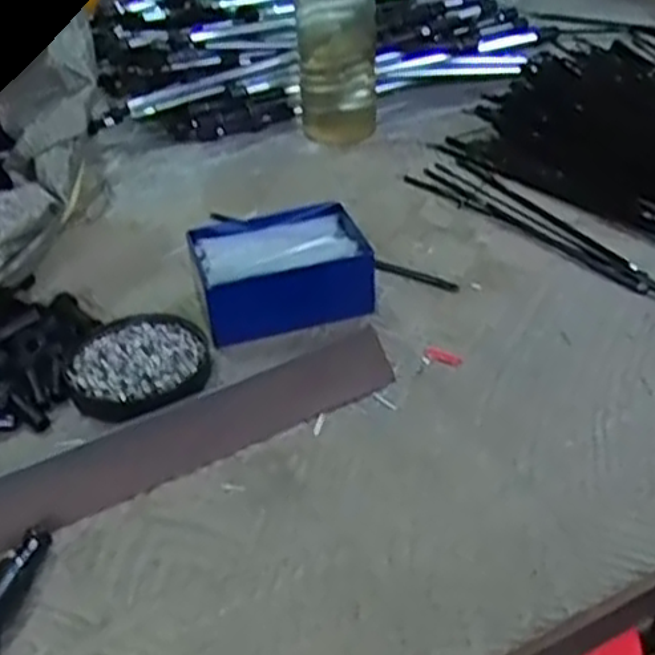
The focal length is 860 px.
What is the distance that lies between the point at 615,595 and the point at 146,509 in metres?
0.228

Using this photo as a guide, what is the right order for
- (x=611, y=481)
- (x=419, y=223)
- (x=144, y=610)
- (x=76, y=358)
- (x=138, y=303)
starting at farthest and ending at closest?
(x=419, y=223), (x=138, y=303), (x=76, y=358), (x=611, y=481), (x=144, y=610)

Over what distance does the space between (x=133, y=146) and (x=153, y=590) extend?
537mm

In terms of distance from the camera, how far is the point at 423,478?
1.468 feet

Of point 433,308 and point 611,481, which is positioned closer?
point 611,481

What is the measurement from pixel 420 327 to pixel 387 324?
22 millimetres

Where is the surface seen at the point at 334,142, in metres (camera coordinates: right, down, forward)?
(0.006, -0.175, 0.814)

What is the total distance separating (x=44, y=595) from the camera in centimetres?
39.4

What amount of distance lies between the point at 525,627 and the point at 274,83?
24.40 inches

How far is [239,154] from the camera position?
81.2 centimetres

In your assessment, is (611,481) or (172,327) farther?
(172,327)

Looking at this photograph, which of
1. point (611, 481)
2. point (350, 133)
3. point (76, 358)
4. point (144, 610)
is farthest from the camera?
point (350, 133)

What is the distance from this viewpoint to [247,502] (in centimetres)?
43.7

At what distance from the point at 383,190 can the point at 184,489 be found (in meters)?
0.368

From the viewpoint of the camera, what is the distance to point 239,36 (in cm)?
85.3

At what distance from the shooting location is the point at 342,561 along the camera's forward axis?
404mm

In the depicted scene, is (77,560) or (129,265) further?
(129,265)

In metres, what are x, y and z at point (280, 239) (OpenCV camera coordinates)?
(-0.031, -0.059, 0.579)

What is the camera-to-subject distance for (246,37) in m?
0.879

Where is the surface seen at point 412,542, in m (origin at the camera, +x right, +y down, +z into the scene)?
(0.041, 0.103, 0.413)

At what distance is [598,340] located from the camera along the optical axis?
53.4 cm

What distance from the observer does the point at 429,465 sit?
454 millimetres

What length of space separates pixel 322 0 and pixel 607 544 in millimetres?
559
